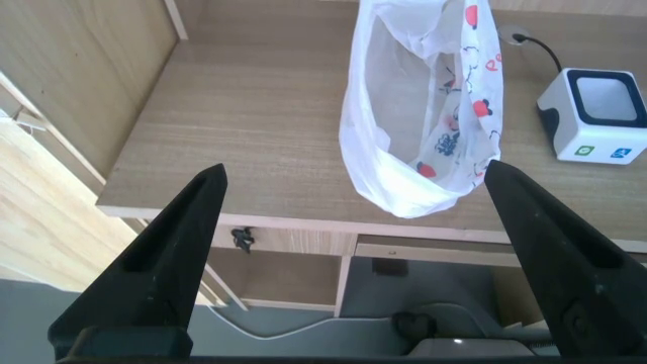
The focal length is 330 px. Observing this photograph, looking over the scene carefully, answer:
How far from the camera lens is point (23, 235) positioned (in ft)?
2.029

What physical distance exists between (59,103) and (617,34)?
2.918ft

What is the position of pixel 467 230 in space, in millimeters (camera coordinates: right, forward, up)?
(170, 389, -47)

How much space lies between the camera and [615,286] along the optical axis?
7.3 centimetres

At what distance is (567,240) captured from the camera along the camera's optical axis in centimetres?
8.7

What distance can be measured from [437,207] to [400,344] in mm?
783

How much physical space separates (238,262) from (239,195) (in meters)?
0.515

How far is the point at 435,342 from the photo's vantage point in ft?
3.220

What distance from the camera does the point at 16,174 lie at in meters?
0.418

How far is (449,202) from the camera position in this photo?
0.343 metres

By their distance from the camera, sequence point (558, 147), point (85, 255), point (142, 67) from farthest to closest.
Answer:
point (85, 255)
point (142, 67)
point (558, 147)

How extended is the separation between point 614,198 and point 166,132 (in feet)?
1.940

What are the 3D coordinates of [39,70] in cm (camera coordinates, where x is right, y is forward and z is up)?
(-28.6, 33.8, 12.2)

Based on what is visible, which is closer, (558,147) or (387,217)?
(387,217)

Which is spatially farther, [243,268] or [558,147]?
[243,268]

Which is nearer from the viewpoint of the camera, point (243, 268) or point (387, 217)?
point (387, 217)

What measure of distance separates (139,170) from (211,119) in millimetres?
118

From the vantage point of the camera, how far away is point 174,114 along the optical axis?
0.480m

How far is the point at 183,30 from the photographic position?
56.0 cm

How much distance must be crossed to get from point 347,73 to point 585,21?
19.41 inches

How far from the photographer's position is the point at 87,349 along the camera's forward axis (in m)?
0.062

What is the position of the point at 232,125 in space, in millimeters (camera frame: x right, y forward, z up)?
(-126, 470, 89)

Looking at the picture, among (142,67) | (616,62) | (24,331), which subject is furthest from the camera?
(24,331)
